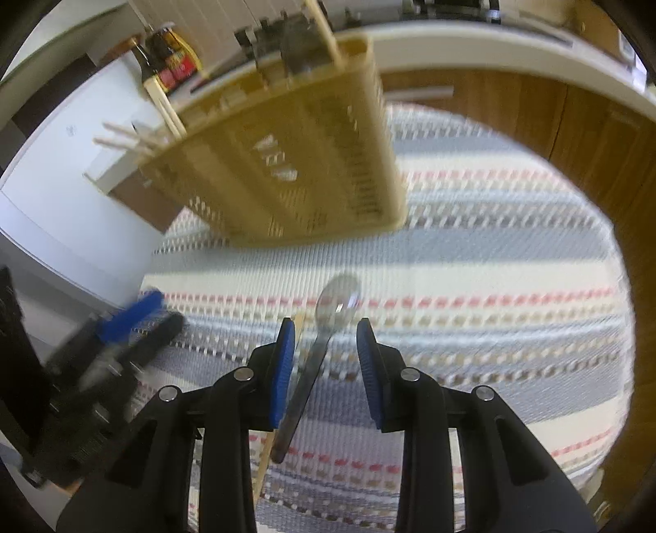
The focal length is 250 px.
The surface at (445, 151): more than 0.1 m from the lens or not? Yes or no? Answer: Yes.
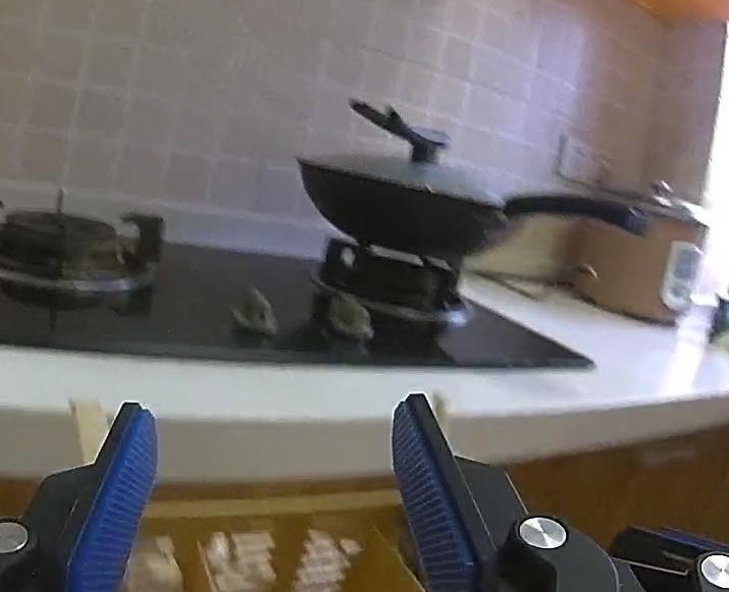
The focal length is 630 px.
The surface at (185, 297): more than 0.4 m from the lens or not? Yes or no? Answer: Yes.
